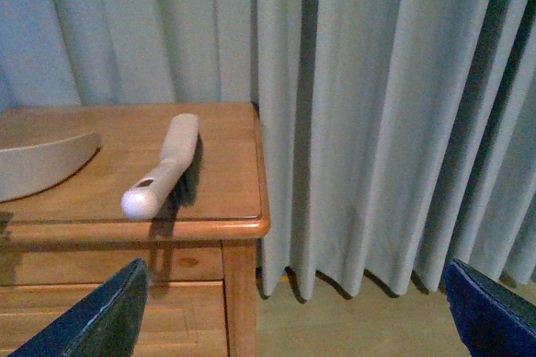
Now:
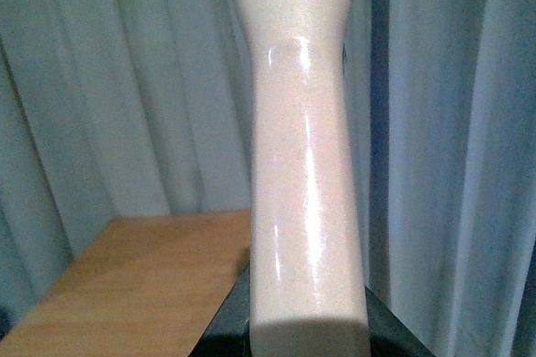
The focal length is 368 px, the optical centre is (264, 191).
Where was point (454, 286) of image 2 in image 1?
[370, 193]
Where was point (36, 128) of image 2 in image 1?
out of view
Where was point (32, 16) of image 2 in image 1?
out of view
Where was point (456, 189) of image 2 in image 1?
[378, 90]
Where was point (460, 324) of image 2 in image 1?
[373, 234]
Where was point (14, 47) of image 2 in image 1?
out of view
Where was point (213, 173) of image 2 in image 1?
[128, 55]
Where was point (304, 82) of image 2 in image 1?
out of view
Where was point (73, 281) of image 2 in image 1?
out of view
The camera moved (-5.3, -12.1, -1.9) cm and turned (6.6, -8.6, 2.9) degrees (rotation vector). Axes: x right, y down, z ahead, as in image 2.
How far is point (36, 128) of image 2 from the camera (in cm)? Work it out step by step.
Match in image 1: out of view, so can't triangulate
Depth ≈ 71.4 cm
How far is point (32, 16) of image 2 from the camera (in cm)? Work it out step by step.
Match in image 1: out of view, so can't triangulate
Depth ≈ 63.1 cm
